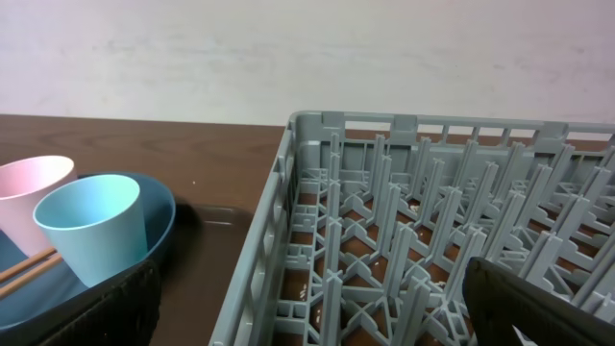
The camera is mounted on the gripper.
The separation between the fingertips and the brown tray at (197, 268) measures 24.6 centimeters.
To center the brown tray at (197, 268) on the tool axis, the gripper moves 10.7 centimeters left and 14.4 centimeters down.
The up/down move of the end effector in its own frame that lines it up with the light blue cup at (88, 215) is 8.2 centimeters down.
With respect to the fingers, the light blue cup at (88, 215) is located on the left.
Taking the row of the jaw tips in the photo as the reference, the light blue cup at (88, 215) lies above it.
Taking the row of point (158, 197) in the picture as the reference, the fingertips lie below it.
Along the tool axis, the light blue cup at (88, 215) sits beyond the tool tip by 16.6 centimeters.
